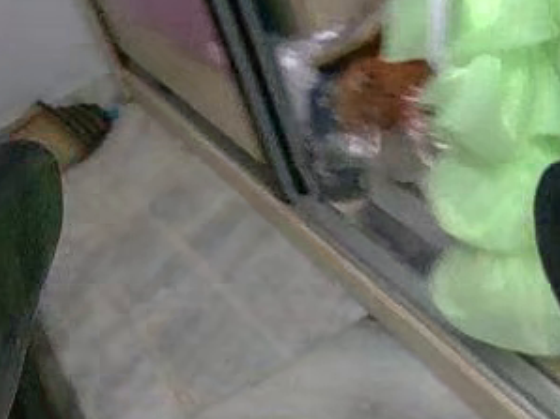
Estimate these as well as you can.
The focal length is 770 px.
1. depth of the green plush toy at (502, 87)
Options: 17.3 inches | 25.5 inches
25.5 inches
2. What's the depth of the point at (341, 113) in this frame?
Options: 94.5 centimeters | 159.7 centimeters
94.5 centimeters
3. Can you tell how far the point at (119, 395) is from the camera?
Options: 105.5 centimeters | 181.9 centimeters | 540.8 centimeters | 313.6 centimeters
105.5 centimeters
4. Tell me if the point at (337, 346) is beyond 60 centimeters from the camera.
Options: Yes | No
Yes
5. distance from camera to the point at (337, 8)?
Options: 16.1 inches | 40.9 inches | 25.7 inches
40.9 inches
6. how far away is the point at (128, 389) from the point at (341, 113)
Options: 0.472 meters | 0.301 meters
0.472 meters
